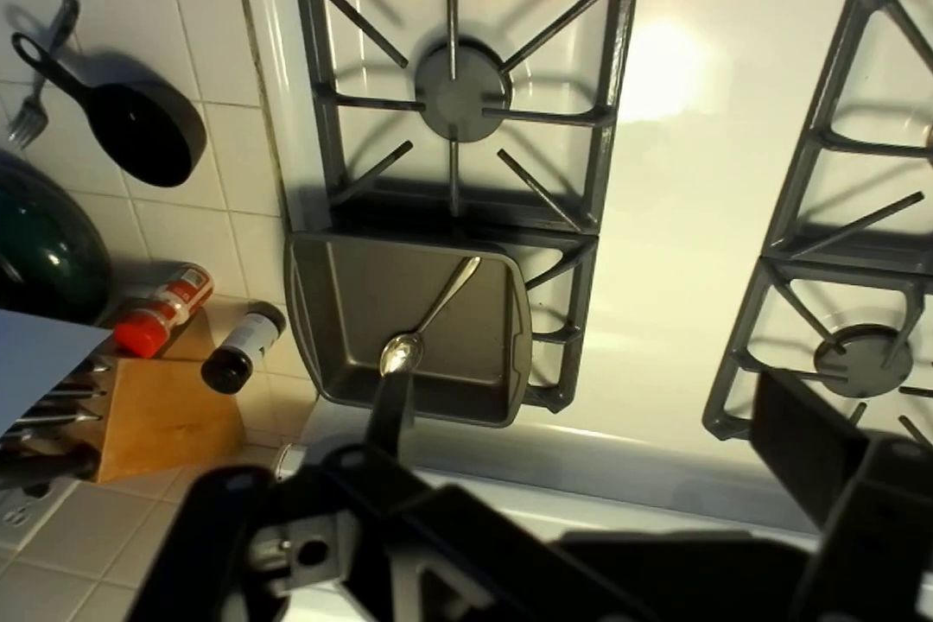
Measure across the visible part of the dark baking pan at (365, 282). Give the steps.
Actual size ~ 24.0 cm
Opposite edges: (290, 317), (530, 339)
Apparent size = sqrt((530 - 290)**2 + (339 - 317)**2) = 241 px
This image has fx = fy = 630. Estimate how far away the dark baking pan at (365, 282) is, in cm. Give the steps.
Depth = focal length * actual size / apparent size = 630 * 24.0 / 241 = 62.7 cm
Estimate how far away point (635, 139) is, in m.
0.529
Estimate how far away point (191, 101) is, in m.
0.583
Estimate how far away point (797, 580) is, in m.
0.086
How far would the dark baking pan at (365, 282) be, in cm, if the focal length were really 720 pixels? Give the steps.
Depth = focal length * actual size / apparent size = 720 * 24.0 / 241 = 71.7 cm
